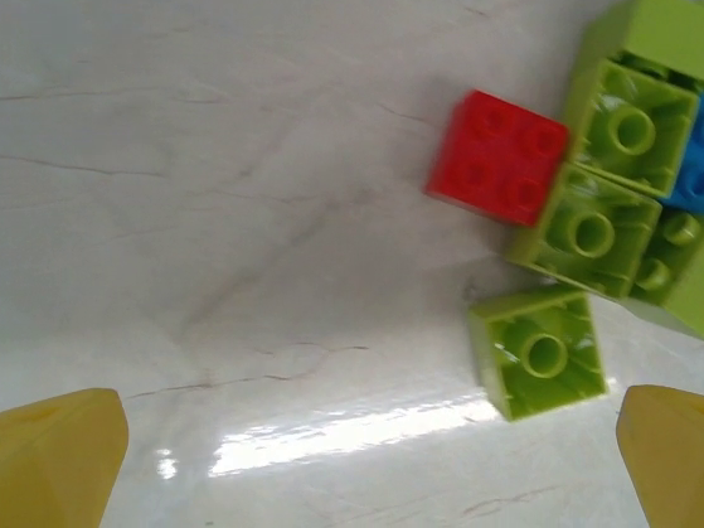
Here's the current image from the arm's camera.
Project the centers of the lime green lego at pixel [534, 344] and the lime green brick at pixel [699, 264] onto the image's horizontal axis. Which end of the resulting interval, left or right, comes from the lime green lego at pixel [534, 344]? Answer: left
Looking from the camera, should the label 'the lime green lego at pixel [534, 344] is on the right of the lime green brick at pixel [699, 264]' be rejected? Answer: yes
